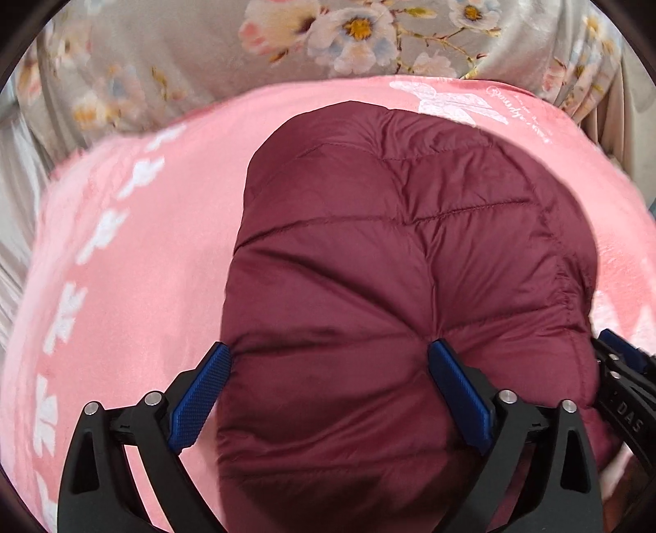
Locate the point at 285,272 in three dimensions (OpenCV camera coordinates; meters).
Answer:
(-0.021, -0.001, 0.122)

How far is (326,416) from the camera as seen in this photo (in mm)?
93

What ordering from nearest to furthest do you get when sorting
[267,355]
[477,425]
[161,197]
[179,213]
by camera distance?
[477,425] → [267,355] → [179,213] → [161,197]

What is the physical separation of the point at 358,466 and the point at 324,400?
0.105 ft

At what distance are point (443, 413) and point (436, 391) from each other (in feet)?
0.04

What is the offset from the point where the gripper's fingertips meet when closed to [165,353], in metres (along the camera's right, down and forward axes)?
(-0.127, 0.027, 0.030)

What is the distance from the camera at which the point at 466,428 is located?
0.07m

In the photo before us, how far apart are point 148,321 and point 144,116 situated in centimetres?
61.7

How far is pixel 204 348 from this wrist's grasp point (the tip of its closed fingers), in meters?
0.10

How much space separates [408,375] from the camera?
0.10m

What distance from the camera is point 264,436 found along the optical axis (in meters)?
0.09

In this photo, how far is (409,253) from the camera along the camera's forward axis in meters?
0.12

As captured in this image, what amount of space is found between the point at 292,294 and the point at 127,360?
6.84 inches

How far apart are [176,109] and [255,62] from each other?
0.23 metres

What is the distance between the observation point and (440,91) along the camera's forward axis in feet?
1.41

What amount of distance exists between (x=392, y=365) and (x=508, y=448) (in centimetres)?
6.7

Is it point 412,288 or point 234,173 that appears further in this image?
point 234,173

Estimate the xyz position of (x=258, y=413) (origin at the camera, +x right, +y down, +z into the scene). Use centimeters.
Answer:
(-3.1, 6.1, 9.7)

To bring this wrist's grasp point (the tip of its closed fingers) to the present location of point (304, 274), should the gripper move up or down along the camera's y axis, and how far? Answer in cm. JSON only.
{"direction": "up", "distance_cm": 3.5}

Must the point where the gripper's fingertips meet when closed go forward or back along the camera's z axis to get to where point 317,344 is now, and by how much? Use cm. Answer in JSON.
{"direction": "back", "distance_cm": 2.1}

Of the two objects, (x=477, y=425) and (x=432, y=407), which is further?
(x=432, y=407)

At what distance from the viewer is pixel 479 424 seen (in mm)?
60

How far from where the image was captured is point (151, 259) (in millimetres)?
224

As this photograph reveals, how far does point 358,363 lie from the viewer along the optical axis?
10.5 cm

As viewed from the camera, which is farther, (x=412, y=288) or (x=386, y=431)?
(x=412, y=288)

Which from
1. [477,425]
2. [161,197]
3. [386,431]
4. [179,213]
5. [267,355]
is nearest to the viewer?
[477,425]

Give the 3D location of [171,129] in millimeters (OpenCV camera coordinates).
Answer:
(-368, -339, 438)
